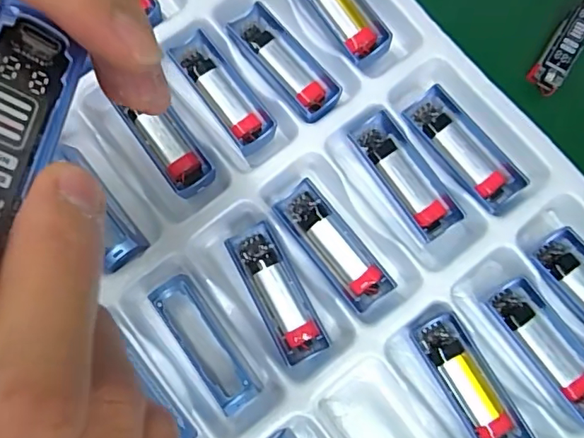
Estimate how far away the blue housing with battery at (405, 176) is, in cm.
30.8
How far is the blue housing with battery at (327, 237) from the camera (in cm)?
30.0
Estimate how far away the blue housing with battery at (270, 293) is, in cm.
29.3
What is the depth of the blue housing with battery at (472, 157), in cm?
30.7
